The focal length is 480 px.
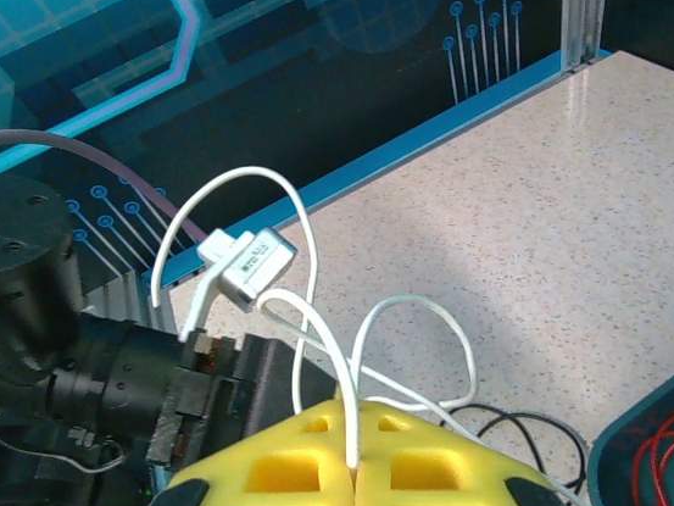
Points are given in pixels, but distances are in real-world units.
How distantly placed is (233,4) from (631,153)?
0.469 meters

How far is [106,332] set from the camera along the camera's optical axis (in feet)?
0.768

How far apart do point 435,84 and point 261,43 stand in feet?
0.846

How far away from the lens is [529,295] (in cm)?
45.1

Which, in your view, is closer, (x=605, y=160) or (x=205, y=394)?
(x=205, y=394)

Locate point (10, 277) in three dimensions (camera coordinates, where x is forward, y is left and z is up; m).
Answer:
(0.174, 0.118, -0.009)

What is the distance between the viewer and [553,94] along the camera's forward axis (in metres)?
0.634

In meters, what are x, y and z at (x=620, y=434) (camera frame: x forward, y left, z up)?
(0.302, -0.184, -0.117)

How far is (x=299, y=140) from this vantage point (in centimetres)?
63.6

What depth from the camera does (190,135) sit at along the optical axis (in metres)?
0.575

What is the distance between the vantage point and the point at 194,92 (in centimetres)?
54.3

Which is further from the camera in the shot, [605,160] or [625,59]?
[625,59]

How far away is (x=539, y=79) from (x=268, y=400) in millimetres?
659

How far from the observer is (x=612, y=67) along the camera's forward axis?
0.635 meters

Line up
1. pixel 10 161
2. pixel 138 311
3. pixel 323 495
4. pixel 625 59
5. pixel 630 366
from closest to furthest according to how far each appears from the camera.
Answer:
1. pixel 323 495
2. pixel 630 366
3. pixel 10 161
4. pixel 138 311
5. pixel 625 59

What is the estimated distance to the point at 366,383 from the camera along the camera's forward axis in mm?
445

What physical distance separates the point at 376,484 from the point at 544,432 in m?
0.363

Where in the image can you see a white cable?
(250, 172)
